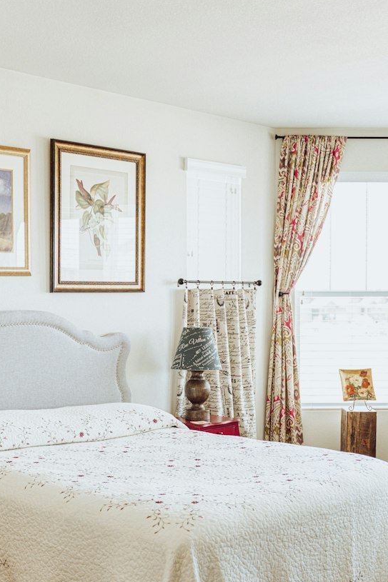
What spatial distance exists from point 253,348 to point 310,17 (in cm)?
263

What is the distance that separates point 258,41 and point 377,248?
2.62 metres

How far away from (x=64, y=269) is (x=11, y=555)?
2114 mm

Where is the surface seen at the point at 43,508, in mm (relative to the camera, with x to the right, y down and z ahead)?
(-541, 786, 3005)

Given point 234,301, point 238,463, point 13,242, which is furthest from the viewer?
point 234,301

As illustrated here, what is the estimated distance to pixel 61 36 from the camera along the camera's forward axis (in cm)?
406

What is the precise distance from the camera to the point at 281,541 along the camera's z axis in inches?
114

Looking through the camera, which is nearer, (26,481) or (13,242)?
(26,481)

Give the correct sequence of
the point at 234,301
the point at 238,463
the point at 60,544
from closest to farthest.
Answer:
the point at 60,544
the point at 238,463
the point at 234,301

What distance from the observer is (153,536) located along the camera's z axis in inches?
103

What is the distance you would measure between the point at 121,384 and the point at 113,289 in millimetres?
580

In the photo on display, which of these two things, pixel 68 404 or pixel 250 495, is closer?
pixel 250 495

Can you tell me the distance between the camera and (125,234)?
5225mm

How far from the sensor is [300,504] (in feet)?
9.96

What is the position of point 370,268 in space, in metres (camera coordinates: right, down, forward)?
(1.32, -0.16, 6.32)

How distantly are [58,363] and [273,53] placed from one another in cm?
203

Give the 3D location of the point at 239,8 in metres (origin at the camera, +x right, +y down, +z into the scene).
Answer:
(0.19, -1.20, 3.63)

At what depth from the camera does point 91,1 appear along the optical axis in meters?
3.57

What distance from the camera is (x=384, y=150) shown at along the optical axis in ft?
20.6

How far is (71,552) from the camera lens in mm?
2844

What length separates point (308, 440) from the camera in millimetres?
6194

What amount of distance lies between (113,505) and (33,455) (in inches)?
39.3

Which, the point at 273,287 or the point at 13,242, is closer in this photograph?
the point at 13,242
